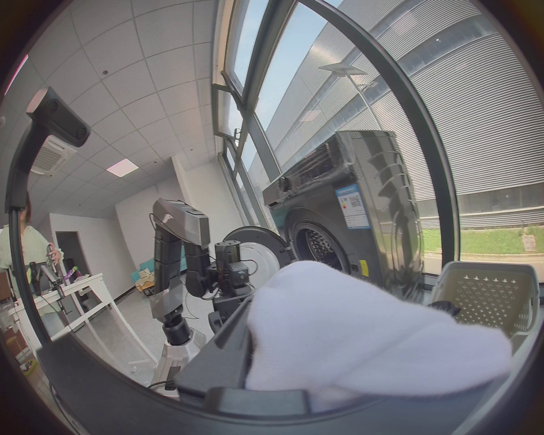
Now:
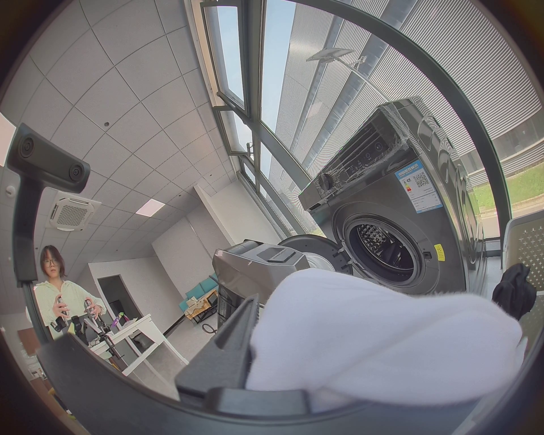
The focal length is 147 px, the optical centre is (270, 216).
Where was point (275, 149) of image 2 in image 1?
[259, 142]
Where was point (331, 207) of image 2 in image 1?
[285, 207]
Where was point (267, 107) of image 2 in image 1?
[266, 100]
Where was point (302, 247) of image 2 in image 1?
[254, 237]
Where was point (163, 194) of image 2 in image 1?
[139, 156]
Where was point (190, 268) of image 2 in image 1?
[149, 240]
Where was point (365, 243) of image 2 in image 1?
[311, 247]
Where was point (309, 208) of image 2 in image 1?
[269, 204]
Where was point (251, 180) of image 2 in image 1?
[230, 166]
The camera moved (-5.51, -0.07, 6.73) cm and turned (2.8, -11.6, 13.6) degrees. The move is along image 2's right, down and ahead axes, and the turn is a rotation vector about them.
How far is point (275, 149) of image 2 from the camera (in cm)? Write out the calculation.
Same point in image 1: (259, 142)
Lens distortion: too large to triangulate
Estimated depth: about 172.9 cm
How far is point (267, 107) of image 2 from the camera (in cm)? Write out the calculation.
Same point in image 1: (266, 100)
Lens distortion: too large to triangulate
Estimated depth: about 146.5 cm
